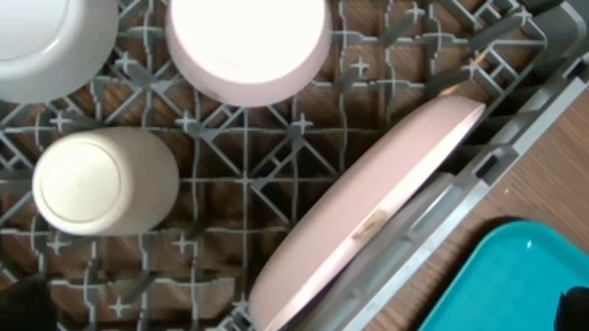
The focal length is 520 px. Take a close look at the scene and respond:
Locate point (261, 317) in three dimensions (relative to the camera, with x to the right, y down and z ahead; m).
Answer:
(-0.016, 0.072, 0.256)

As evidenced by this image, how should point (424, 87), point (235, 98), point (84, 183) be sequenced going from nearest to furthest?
point (84, 183) < point (235, 98) < point (424, 87)

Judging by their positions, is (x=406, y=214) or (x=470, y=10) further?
(x=470, y=10)

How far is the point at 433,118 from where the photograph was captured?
0.24 m

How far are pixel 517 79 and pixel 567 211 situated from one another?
12.4 centimetres

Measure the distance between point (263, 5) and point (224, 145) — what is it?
0.12 metres

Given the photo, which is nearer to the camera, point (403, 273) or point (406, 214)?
point (403, 273)

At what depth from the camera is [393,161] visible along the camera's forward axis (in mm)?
228

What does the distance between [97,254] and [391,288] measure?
218mm

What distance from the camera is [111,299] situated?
397mm

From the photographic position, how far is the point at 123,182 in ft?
0.96

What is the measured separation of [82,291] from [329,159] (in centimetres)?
20.7

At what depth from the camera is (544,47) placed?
418mm

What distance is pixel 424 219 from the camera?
0.35 meters

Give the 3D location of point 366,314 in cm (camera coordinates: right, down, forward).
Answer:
(4.3, 8.9, 32.0)

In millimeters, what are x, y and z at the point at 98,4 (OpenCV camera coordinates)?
(-127, -106, 336)

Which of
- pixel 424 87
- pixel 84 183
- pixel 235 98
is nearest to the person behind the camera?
pixel 84 183

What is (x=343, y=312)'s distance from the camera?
1.098 ft

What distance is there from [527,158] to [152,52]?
12.59 inches

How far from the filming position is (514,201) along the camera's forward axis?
0.44 meters

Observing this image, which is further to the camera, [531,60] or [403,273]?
[531,60]

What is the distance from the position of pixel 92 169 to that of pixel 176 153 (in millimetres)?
113

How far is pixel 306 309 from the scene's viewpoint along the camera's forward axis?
387 mm
